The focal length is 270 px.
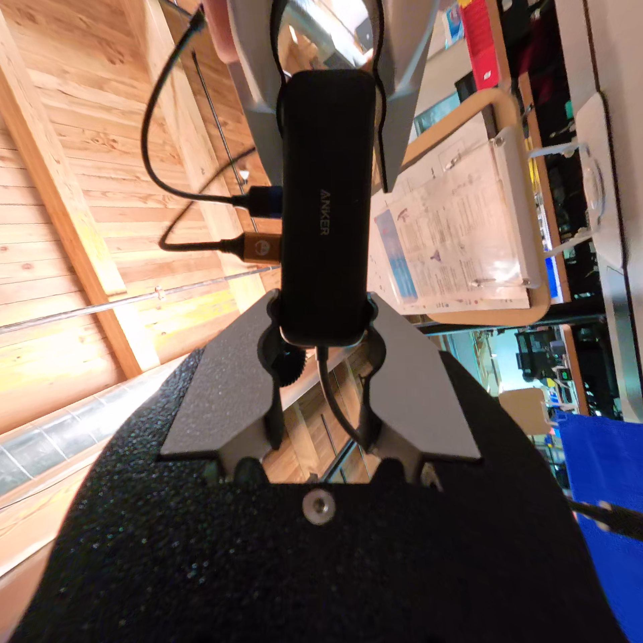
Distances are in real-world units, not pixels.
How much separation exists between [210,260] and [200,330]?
0.77 meters

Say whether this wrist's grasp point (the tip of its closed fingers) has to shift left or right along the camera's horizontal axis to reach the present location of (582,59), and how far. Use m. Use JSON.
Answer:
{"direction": "right", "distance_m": 0.352}

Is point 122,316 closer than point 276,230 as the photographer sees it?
Yes

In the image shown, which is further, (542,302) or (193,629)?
(542,302)

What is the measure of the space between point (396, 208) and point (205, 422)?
22.69 inches

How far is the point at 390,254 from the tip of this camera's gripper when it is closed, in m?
0.51

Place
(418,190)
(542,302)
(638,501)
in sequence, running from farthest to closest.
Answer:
(418,190), (542,302), (638,501)

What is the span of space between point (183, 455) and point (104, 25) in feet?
13.53

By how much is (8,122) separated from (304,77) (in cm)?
297.7

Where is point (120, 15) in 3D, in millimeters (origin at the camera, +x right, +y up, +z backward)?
(-1933, 2933, -2589)

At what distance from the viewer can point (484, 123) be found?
0.36 meters

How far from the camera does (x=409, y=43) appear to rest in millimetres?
101

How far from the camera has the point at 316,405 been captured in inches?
151.28

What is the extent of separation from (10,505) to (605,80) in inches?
92.55

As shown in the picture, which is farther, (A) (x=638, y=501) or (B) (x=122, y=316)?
(B) (x=122, y=316)

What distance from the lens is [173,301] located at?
8.394ft

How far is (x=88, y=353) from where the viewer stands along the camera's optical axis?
2015mm

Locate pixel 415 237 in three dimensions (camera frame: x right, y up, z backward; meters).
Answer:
(0.186, 0.168, -0.537)

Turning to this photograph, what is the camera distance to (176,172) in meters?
2.78

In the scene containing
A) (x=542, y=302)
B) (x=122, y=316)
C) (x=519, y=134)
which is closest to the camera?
(x=519, y=134)

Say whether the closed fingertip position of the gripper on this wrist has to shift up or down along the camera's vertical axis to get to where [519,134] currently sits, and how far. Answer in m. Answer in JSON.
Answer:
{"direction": "up", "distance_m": 0.224}

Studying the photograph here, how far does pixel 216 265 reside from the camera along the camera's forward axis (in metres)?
2.96

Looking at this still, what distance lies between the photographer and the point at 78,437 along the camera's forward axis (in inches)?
52.08

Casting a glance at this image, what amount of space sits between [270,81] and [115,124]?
3365 millimetres

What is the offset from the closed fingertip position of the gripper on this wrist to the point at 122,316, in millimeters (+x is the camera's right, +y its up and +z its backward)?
(-1403, 17, -1748)

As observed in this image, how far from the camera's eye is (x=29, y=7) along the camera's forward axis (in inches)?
81.31

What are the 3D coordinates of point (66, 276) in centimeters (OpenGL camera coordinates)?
(-188.8, 33.6, -200.0)
